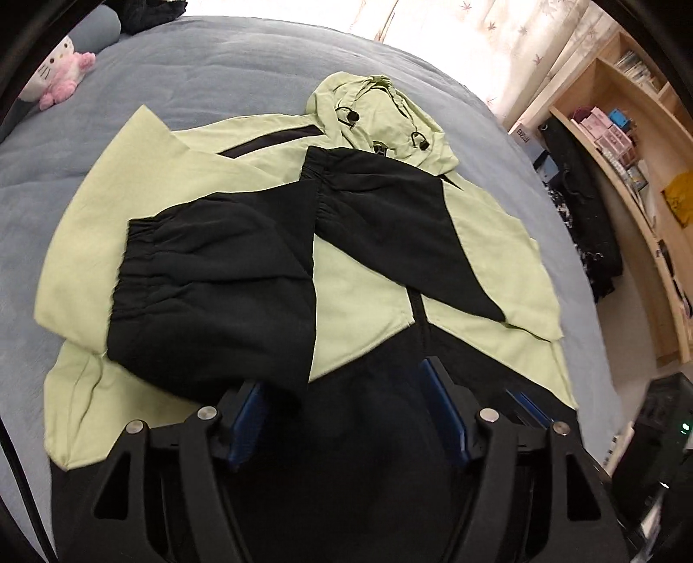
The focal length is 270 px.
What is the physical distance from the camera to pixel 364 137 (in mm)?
308

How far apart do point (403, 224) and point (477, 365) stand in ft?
0.500

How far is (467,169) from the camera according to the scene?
1.315ft

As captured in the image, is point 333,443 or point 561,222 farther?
point 561,222

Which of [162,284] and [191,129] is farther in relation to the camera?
[191,129]

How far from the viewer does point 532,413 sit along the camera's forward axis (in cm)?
12.5

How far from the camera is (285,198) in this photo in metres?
0.199

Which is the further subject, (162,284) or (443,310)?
(443,310)

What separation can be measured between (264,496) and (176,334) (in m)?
0.100

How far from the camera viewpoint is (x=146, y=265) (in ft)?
0.419

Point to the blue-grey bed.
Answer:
[216,73]

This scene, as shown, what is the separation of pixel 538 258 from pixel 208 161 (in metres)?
0.488

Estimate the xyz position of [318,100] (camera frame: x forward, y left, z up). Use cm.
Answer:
(28.9, 3.5, 26.0)

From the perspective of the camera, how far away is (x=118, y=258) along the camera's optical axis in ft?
0.443

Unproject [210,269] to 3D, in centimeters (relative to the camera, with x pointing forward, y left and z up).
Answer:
(13.5, 7.5, 1.4)

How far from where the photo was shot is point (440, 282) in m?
0.244

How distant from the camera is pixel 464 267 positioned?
0.269 meters

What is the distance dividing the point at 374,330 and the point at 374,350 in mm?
16
